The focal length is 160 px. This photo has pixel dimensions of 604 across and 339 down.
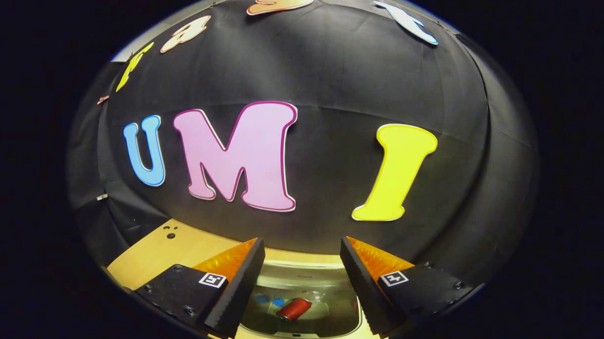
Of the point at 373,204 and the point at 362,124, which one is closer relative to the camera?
the point at 362,124

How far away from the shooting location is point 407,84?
235mm

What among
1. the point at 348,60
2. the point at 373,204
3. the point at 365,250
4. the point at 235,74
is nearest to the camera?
the point at 365,250

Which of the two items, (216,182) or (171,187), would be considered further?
(171,187)

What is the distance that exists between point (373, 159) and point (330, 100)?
0.166 metres

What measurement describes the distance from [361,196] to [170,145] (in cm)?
57.7

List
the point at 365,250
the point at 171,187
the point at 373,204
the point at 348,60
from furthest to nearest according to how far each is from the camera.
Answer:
the point at 171,187
the point at 373,204
the point at 348,60
the point at 365,250

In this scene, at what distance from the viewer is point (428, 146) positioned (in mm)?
276

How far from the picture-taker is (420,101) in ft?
0.799

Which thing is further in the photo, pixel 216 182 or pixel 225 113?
pixel 216 182

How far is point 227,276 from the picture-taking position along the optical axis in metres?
0.068

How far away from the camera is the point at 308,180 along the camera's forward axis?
364 millimetres

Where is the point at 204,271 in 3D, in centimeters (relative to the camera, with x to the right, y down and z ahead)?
(-6.3, 7.5, 6.7)

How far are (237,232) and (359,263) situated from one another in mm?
565

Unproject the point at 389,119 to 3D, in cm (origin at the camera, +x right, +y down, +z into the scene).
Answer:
(18.0, -11.7, 27.6)

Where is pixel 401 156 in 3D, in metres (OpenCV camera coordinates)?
(0.218, -0.033, 0.301)

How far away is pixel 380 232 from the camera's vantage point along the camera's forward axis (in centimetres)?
42.4

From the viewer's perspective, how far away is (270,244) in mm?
530

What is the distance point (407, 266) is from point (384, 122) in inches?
11.68

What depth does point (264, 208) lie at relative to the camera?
419 mm

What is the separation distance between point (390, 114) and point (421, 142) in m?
0.104

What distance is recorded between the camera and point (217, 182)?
399mm

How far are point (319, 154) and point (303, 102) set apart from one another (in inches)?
5.02
